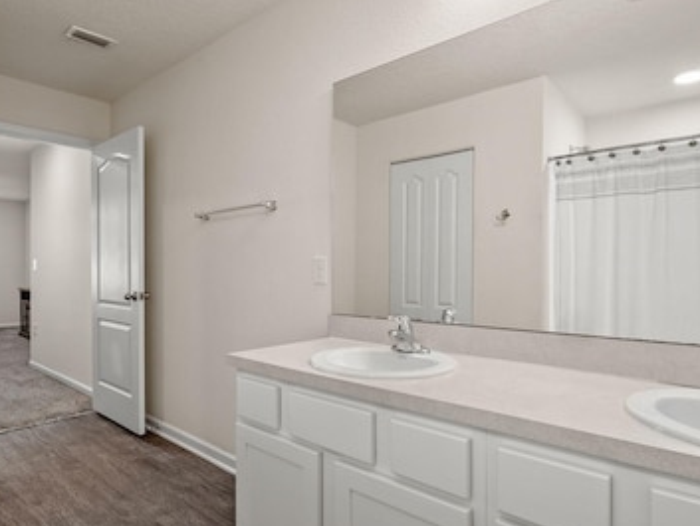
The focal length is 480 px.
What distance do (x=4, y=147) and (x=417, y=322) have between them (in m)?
5.32

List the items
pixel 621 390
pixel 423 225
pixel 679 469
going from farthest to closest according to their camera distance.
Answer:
pixel 423 225 → pixel 621 390 → pixel 679 469

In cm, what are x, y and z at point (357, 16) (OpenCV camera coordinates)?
(2, -99, 199)

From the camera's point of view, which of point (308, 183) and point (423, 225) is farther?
point (308, 183)

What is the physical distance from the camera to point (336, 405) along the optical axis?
1300 millimetres

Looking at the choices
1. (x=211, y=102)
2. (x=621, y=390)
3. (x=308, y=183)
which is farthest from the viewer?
(x=211, y=102)

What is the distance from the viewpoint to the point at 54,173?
4.67m

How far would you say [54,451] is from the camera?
270 cm

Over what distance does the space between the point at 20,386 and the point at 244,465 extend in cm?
367

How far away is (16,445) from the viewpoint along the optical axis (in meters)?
2.79

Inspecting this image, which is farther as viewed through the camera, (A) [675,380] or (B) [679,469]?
(A) [675,380]

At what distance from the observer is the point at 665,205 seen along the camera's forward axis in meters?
1.27

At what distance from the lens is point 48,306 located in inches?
186

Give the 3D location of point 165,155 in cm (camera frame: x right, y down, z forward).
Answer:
(-119, -68, 303)

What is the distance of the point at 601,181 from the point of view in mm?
1375

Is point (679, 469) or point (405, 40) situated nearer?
point (679, 469)

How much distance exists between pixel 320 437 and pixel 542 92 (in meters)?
1.21

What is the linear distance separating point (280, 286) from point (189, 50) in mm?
1557

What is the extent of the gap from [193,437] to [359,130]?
2012mm

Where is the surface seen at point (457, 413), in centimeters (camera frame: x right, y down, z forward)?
(23, 33, 106)

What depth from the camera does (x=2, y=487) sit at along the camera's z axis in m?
2.25

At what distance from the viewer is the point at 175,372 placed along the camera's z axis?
9.68 feet

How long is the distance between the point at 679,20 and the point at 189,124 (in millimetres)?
2399
